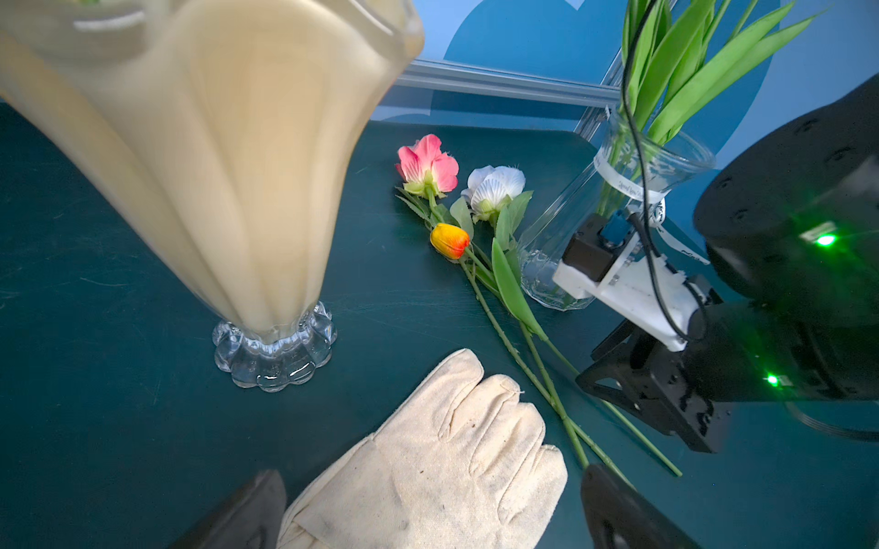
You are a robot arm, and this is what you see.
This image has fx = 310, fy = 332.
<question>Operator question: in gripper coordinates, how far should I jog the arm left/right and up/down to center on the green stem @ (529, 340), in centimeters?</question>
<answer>right 9.7 centimeters and down 9.4 centimeters</answer>
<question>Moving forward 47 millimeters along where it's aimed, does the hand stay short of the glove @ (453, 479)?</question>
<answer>yes</answer>
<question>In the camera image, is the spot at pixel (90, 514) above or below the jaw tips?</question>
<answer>below</answer>
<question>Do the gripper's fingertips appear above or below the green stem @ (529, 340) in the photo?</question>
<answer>below</answer>
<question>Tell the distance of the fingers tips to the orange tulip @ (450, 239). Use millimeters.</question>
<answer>264 millimeters</answer>
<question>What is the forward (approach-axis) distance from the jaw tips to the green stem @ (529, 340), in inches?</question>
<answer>7.8 inches</answer>
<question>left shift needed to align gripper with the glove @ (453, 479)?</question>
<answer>no</answer>
